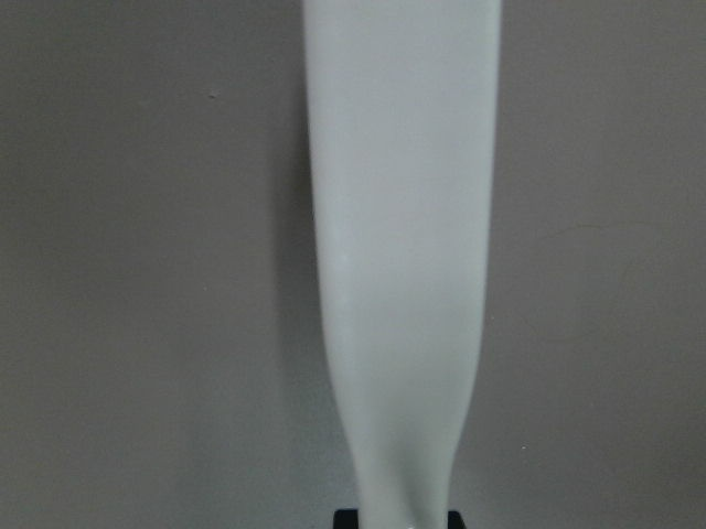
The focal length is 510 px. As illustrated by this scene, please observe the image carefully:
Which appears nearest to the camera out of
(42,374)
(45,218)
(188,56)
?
(188,56)

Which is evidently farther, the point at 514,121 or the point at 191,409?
the point at 191,409

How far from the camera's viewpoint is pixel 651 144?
26.0cm

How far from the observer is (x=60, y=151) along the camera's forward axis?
25.1 centimetres

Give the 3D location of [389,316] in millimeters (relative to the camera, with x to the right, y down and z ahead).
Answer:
(17, 25, 240)

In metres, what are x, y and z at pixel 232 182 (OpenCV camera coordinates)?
(-0.062, -0.041, 0.259)

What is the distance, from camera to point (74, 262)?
27.0 centimetres

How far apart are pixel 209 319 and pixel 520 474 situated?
0.218m

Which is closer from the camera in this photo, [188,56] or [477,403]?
[188,56]

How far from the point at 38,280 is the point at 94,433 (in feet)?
0.325

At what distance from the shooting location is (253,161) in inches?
10.06

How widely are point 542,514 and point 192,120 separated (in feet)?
1.063

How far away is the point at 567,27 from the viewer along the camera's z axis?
0.790 ft

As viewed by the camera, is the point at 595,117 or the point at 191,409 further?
the point at 191,409

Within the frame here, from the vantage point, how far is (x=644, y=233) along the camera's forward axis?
27.6 centimetres

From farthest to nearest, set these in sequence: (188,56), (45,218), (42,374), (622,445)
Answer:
1. (622,445)
2. (42,374)
3. (45,218)
4. (188,56)

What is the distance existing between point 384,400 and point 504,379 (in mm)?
100

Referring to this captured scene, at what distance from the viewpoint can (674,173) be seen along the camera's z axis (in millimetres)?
266

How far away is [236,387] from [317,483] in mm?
84

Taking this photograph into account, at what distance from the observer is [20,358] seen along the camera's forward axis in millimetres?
287

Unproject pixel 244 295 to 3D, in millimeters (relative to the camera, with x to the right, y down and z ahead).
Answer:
(-60, 18, 279)

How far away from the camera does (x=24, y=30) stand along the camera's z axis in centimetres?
23.3

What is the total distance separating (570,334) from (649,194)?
0.087 m
